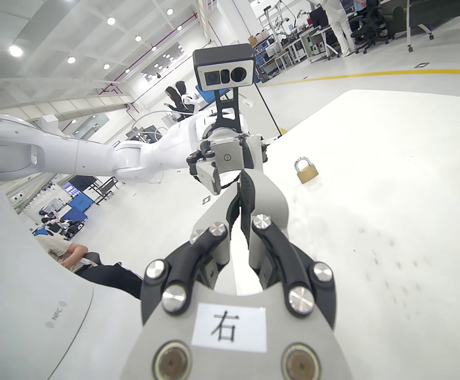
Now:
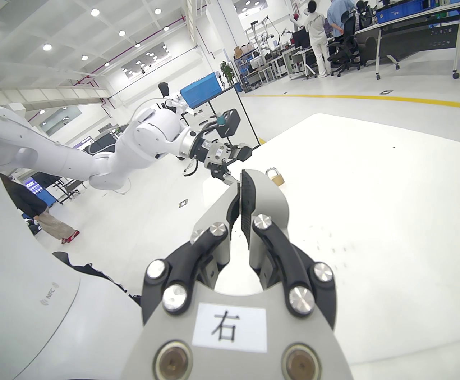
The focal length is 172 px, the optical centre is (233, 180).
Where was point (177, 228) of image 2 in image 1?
hidden
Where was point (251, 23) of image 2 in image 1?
[264, 9]
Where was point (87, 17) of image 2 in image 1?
[104, 26]
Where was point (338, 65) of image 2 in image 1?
[363, 41]
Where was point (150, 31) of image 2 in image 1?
[164, 33]
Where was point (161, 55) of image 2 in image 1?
[177, 56]
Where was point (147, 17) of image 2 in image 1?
[160, 19]
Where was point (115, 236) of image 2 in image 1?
[144, 235]
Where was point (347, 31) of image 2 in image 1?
[370, 3]
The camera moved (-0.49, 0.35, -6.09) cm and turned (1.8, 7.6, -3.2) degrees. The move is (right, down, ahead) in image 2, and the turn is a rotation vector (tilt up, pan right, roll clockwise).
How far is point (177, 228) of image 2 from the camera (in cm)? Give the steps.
Same point in image 1: hidden, so can't triangulate
Depth ≈ 199.5 cm
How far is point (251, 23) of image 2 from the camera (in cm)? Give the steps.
Same point in image 1: (264, 9)
Lens distortion: too large to triangulate
Depth ≈ 545.3 cm
